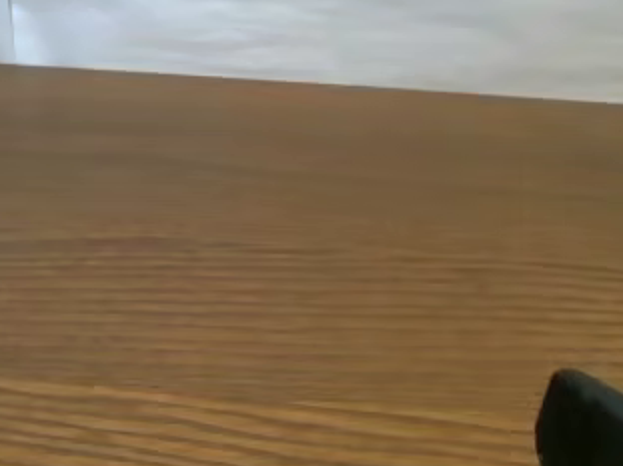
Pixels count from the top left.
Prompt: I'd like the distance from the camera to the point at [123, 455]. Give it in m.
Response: 0.281 meters

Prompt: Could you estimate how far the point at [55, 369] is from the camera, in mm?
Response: 313 millimeters

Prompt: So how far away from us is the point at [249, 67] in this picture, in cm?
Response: 62.2 centimeters

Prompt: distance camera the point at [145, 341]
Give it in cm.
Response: 33.8 centimeters

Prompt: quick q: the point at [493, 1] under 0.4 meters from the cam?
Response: nope

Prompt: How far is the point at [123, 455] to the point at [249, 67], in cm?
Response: 42.8 centimeters

